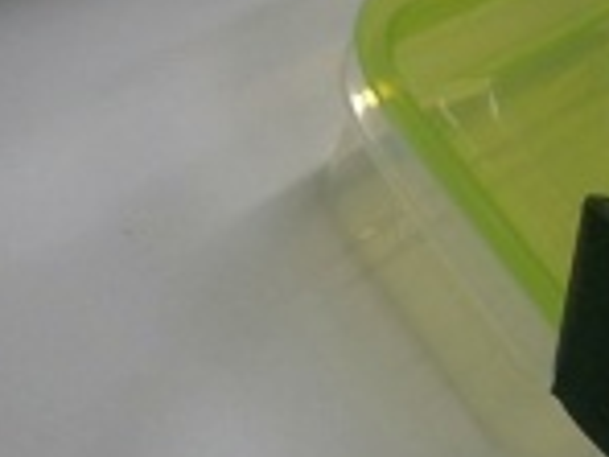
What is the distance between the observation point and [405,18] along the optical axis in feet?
0.556

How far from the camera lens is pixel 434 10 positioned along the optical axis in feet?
0.583

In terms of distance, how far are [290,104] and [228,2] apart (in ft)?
0.103

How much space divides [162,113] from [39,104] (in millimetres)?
27

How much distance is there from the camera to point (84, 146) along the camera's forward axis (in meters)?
0.187

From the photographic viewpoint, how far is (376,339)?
0.193 meters

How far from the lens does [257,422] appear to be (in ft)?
0.568

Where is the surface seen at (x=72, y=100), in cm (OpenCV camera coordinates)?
(-5.1, -2.8, 19.1)

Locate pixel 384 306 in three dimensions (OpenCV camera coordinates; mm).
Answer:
(17, 17, 198)

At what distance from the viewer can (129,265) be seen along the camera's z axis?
0.178 m

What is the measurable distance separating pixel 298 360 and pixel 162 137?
57 millimetres

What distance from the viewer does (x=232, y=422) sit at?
0.561 feet

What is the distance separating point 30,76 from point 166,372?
0.235 feet

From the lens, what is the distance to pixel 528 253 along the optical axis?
6.08 inches

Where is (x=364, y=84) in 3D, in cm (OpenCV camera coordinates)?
(1.0, -2.5, 15.8)

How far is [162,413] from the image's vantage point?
16.6 centimetres

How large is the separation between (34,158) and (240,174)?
0.045 meters

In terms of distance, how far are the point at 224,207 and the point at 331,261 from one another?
26 millimetres
